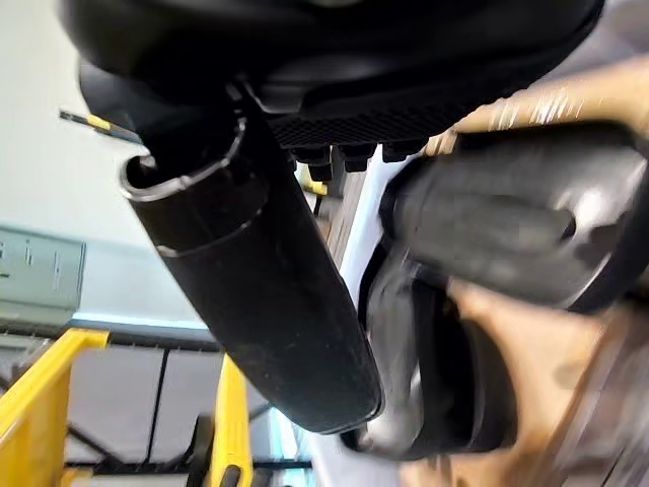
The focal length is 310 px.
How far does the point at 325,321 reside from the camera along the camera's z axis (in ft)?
0.230

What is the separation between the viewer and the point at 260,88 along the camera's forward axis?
0.162 feet

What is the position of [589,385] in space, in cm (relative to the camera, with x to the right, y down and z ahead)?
(17.7, 8.8, 20.2)

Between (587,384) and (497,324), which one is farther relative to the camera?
(497,324)

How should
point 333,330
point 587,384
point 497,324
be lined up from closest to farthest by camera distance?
1. point 333,330
2. point 587,384
3. point 497,324

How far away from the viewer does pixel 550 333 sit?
0.229 meters

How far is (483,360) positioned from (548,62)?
10.06 inches

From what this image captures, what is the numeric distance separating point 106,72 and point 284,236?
3.6 centimetres

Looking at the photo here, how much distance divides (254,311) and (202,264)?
0.015 m

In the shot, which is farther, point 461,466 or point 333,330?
point 461,466

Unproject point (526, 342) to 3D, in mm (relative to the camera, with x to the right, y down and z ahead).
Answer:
(161, 71, 243)

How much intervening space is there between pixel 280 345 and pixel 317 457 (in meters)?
0.425

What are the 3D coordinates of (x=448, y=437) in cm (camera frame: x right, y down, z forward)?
(9.6, 14.2, 23.6)

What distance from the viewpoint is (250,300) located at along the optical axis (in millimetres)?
62

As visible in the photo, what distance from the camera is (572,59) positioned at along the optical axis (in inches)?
8.34

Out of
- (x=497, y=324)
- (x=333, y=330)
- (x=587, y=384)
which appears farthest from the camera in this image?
(x=497, y=324)

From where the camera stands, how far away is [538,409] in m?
0.227

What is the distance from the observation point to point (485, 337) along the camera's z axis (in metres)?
0.269

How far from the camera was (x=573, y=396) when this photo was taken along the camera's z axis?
20.9 centimetres

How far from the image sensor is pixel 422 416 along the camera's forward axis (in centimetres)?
24.1

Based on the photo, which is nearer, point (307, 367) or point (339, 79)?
point (339, 79)

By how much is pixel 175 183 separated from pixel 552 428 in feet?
0.933
